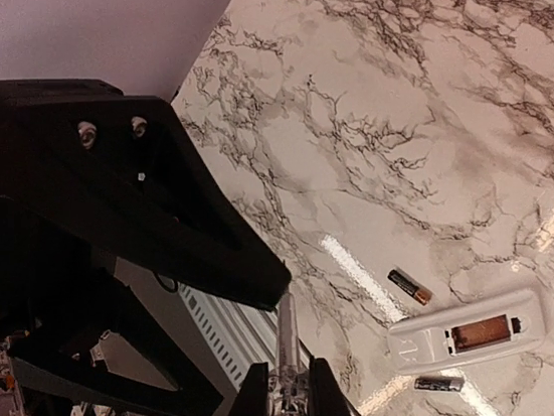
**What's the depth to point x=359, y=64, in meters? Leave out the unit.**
0.334

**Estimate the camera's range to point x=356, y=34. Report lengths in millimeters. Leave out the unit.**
339

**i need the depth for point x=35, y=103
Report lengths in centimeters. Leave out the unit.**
6.9

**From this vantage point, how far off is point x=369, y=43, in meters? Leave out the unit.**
0.328

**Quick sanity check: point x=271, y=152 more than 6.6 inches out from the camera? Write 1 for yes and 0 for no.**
1

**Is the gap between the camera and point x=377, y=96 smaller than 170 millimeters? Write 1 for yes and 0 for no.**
0

